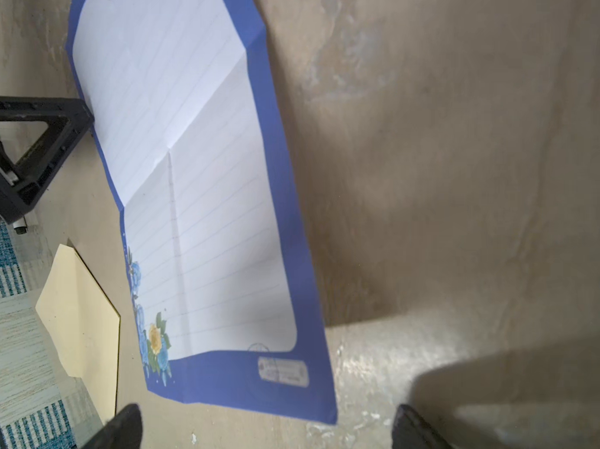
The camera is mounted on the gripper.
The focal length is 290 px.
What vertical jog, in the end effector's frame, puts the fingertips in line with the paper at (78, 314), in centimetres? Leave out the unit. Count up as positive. -14.2
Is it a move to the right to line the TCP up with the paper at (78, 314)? no
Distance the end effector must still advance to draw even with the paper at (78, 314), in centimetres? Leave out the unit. 24.1
